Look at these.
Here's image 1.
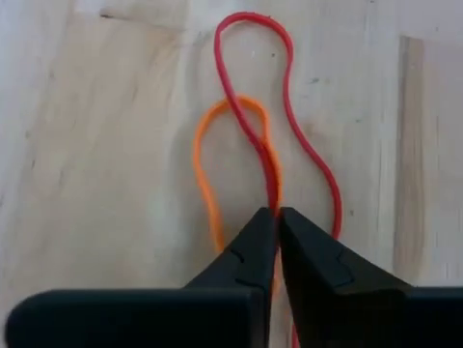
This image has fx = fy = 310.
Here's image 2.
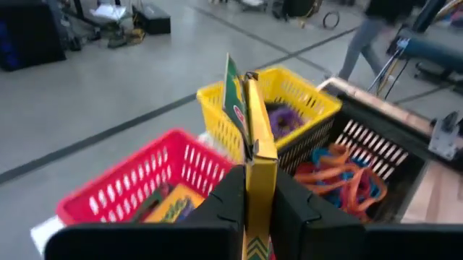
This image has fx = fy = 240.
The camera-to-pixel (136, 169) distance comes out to 21.2 cm.
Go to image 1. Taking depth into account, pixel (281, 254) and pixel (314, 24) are 9.1 cm apart.
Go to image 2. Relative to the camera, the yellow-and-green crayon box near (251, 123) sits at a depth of 9.2 cm.
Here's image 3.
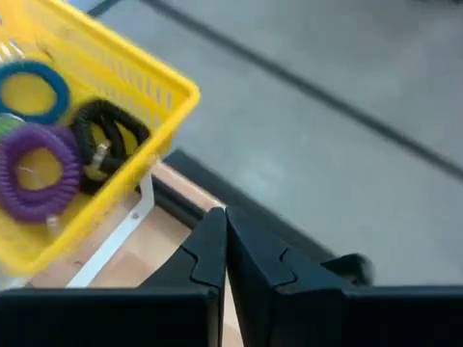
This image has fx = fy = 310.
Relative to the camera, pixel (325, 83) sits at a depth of 168.0 cm.
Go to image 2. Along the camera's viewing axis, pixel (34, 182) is 129.6 cm out.
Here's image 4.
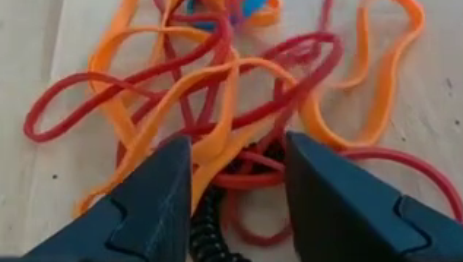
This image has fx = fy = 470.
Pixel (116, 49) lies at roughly 17.7 cm from the camera.
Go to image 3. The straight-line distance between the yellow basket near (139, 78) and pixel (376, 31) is 211.7 cm.
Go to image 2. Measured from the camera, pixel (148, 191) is 23.1 cm away.
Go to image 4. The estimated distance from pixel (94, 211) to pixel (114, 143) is 8.9 cm.
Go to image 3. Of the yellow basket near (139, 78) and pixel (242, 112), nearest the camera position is the yellow basket near (139, 78).
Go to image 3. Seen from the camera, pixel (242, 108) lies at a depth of 151.0 cm.
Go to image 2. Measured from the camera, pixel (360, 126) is 31.4 cm away.
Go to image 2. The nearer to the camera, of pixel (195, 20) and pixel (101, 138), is pixel (101, 138).
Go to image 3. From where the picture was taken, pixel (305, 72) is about 169.0 cm away.
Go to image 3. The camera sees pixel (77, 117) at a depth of 18.1 cm.
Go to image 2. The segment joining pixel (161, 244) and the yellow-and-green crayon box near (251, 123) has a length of 6.3 cm.
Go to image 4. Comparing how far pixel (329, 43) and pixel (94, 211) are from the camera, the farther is pixel (329, 43).
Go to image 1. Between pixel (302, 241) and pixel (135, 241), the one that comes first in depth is pixel (302, 241).
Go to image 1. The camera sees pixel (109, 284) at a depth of 10.7 cm.
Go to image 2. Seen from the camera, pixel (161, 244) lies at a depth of 3.5 cm.
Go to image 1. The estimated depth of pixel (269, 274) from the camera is 6.7 cm.
